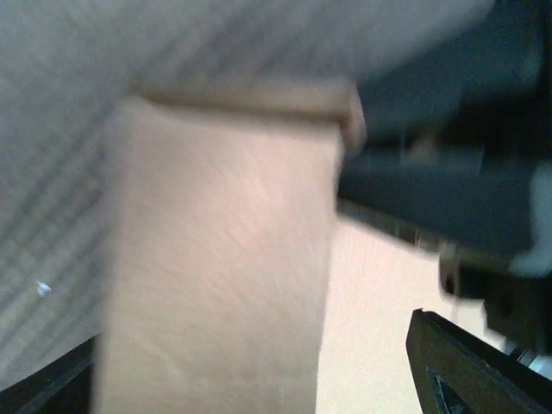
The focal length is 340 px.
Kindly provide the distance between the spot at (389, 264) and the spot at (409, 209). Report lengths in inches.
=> I get 5.4 inches.
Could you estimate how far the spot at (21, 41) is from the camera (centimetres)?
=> Depth: 14.8 centimetres.
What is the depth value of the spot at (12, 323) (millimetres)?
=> That's 157 millimetres.
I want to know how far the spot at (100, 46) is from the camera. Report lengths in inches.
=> 6.1 inches from the camera.
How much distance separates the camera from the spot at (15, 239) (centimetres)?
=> The depth is 15.4 centimetres.
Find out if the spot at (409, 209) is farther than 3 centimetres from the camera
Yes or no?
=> yes
